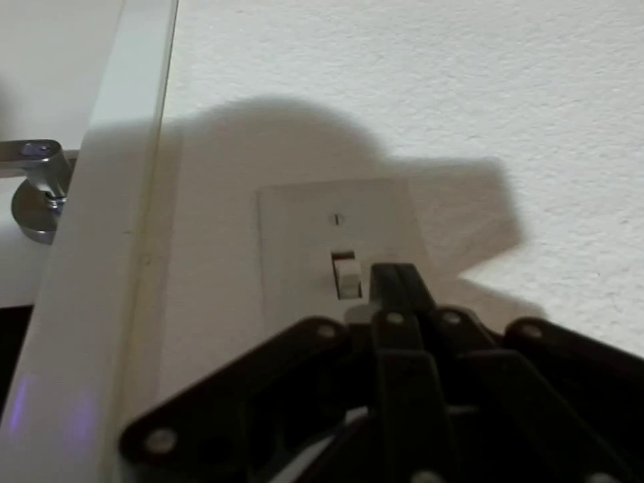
Range to the wall switch @ <348, 276>? Answer: It's 20.1 cm away.
Order the point at <459, 290> and the point at <447, 329> by distance to the camera: which is closest? Answer: The point at <447, 329> is closest.
depth from camera for the point at <148, 429> Answer: Its depth is about 8.6 cm.
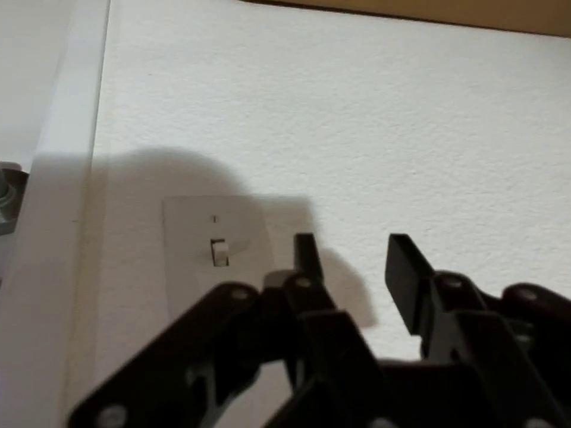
Range to the light switch @ <220, 252>? Answer: It's 28.8 cm away.
Order the point at <251, 271> and the point at <81, 358> by distance to the camera: which is closest? Answer: The point at <81, 358> is closest.
depth from camera for the point at <392, 96> Answer: Its depth is about 50.5 cm.
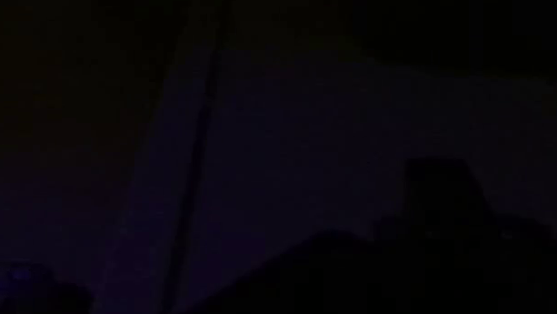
Range to the point at <186, 287>? Answer: It's 41.7 cm away.
Order the point at <12, 30> and the point at <411, 82> by distance to the camera: which is closest? Answer: The point at <411, 82> is closest.
depth from camera for the point at <142, 217> Answer: Its depth is about 47.0 cm.
